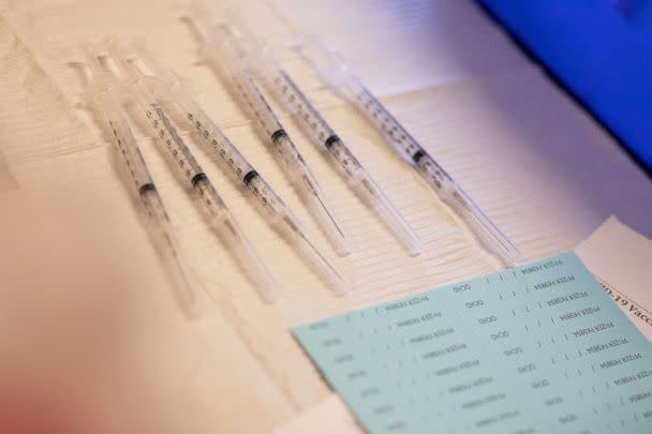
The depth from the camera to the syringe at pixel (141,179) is 49 centimeters.
